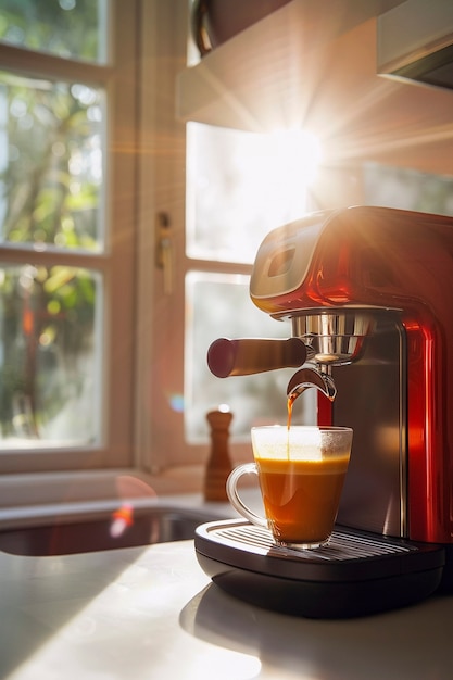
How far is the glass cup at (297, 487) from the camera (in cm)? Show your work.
Edge pixels: (226, 485), (343, 485)
Real size ≈ 10.7 cm
Apparent size = 343 − 226 = 117 px
Focal length ≈ 820 px
Depth = focal length × real size / apparent size = 820 × 10.7 / 117 = 75.0 cm
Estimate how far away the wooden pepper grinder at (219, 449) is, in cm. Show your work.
Edge pixels: (220, 409), (217, 502)
Real size ≈ 16.0 cm
Apparent size = √((220 − 217)² + (502 − 409)²) = 93 px
Depth = focal length × real size / apparent size = 820 × 16.0 / 93 = 141.1 cm
